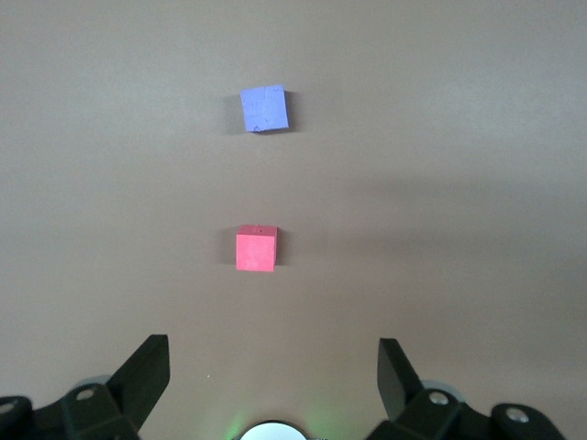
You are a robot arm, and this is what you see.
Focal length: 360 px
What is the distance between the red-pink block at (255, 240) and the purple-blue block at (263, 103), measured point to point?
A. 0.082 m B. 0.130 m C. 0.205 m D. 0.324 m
C. 0.205 m

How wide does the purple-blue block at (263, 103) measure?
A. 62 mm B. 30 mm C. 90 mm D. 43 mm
A. 62 mm

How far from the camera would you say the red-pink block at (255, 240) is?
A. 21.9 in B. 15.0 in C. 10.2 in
A. 21.9 in

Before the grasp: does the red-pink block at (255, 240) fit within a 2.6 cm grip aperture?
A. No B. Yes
A. No

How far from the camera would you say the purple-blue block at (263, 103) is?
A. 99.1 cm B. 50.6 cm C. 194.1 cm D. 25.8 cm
B. 50.6 cm

